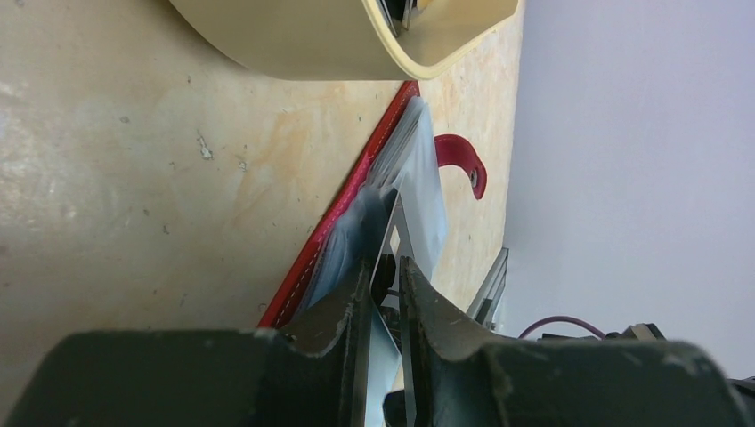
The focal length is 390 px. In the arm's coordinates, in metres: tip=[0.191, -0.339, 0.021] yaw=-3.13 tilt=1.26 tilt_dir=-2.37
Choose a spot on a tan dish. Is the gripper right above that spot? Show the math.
Tan dish: at (303, 40)
Where the gripper would land: (353, 259)
Offset right in the picture ≈ -0.074 m
Offset up in the picture ≈ 0.061 m
Picture right, in the arm's axes = (cos(yaw), sin(yaw)) = (cos(-3.13), sin(-3.13)) = (-1.000, -0.012)
Picture up, in the arm's axes = (-sin(yaw), cos(yaw)) = (0.012, -1.000)
Move = offset right · picture right + offset up · picture up = -0.074 · (-1.000, -0.012) + 0.061 · (0.012, -1.000) = (0.075, -0.060) m
New position = tip + move = (0.191, -0.339) + (0.075, -0.060) = (0.266, -0.399) m
Distance to move = √(0.075² + (-0.060)²) = 0.096 m
Lined up (within 0.02 m)? 0.096 ≥ 0.02, so no
